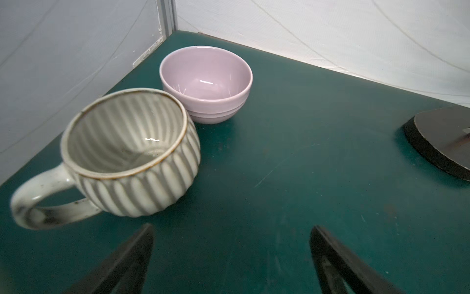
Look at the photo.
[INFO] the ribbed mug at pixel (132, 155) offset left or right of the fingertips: 0.106 meters to the left
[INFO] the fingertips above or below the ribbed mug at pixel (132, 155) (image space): below
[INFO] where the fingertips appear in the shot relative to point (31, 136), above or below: below
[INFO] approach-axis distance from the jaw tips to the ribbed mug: 0.087 meters
